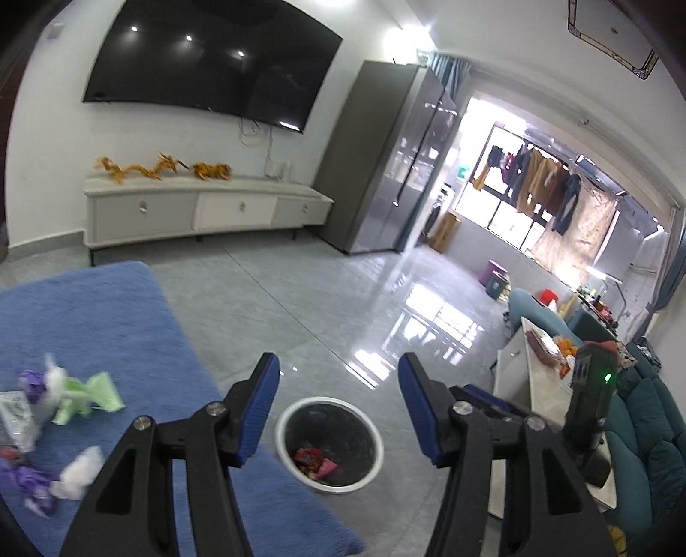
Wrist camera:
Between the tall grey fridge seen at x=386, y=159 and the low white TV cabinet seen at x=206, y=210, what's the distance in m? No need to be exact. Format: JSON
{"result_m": 1.3}
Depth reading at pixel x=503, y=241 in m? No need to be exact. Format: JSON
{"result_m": 3.2}
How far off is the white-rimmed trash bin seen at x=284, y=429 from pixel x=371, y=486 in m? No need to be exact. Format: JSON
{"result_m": 0.4}
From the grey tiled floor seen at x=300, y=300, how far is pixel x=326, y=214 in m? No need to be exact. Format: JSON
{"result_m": 1.0}
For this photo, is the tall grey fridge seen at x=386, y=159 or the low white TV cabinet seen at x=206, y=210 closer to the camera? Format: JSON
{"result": "low white TV cabinet"}
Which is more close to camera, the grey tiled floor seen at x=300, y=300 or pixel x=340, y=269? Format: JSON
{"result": "grey tiled floor seen at x=300, y=300"}
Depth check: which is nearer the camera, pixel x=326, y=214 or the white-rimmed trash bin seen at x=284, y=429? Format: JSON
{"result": "white-rimmed trash bin seen at x=284, y=429"}
